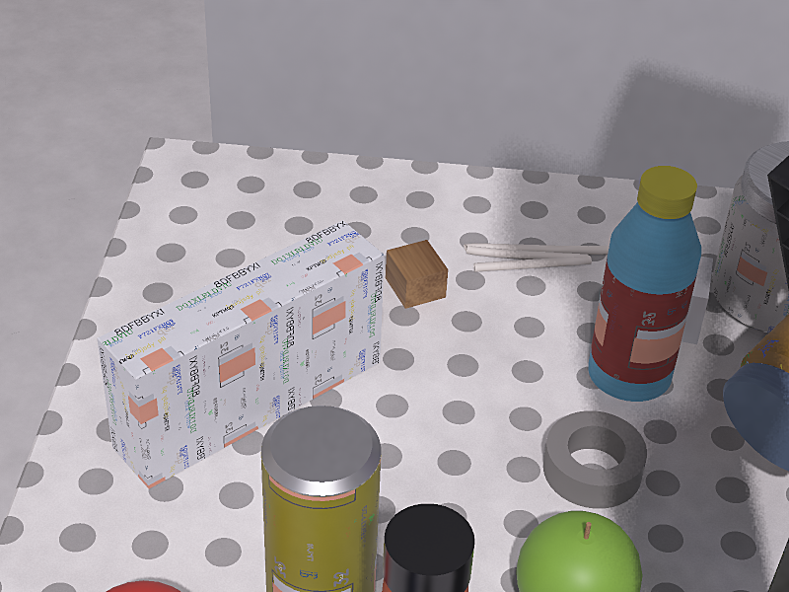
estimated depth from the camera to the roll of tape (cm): 77.8
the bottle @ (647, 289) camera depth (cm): 79.0
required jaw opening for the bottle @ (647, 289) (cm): 4.9
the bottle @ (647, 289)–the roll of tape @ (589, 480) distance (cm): 10.8
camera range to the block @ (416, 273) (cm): 89.0
